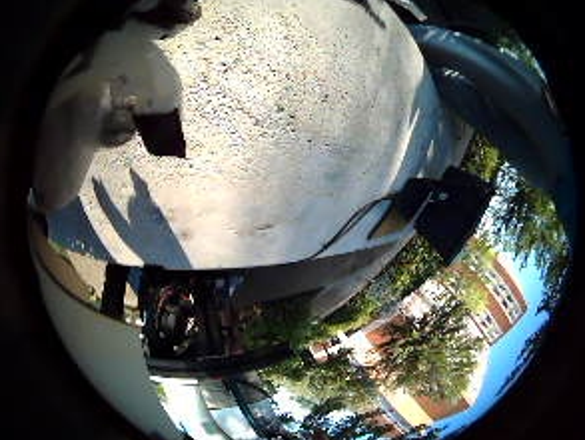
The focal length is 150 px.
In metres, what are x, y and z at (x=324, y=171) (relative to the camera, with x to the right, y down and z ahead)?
(0.050, -0.075, 0.223)

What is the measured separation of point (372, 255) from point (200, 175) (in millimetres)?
2791

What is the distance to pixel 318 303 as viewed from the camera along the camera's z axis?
285.5cm

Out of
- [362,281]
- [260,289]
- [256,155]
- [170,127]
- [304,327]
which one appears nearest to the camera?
[170,127]

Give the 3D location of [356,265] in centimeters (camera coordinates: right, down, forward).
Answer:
(103.1, 75.4, 231.6)

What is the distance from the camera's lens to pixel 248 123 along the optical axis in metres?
0.14

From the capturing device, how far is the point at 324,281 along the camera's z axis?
2.11 metres

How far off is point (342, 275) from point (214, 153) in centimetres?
253.0

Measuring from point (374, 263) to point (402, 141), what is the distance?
10.444ft

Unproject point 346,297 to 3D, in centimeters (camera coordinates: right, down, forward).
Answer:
(147.3, 218.3, 386.4)

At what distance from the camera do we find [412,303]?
3574 millimetres

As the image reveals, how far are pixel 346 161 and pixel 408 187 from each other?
30.1cm

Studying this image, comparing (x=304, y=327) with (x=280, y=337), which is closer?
(x=280, y=337)

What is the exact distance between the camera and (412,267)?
341.3 centimetres

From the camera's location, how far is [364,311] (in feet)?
13.24

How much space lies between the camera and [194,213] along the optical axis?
182 millimetres

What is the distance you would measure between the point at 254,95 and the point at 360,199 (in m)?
0.29

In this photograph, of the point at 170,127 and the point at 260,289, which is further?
the point at 260,289

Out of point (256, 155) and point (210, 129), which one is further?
point (256, 155)

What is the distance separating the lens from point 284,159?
0.602 ft

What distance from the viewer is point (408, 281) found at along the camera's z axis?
3.48 meters

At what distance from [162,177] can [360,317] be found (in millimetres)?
5501

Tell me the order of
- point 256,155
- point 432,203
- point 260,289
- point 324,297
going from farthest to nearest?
point 324,297 > point 260,289 > point 432,203 > point 256,155
